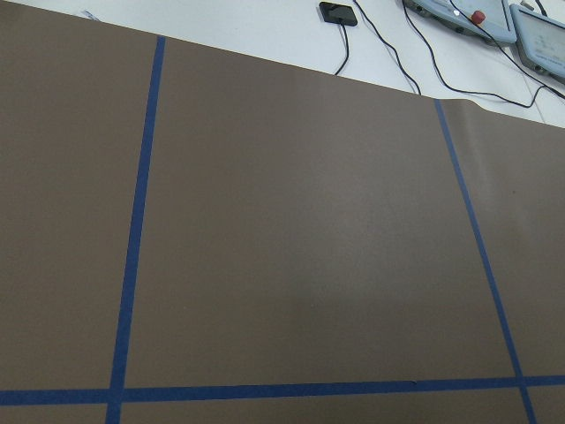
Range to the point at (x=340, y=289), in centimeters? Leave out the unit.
41.3
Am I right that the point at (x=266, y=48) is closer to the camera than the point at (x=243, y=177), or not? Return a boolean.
false
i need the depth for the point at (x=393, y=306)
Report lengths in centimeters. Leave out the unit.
42.4
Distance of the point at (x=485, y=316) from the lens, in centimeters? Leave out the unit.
45.7
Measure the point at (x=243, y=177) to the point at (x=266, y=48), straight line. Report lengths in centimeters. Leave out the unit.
36.7
